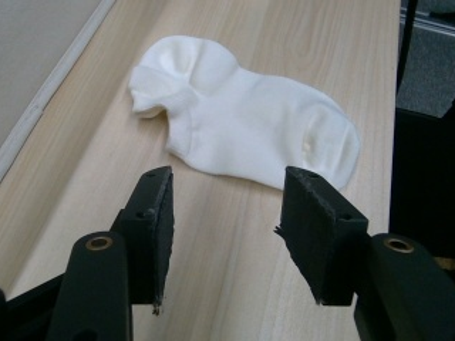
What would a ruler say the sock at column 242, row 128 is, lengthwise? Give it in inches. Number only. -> 6.0
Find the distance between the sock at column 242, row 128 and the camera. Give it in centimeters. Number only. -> 19.9
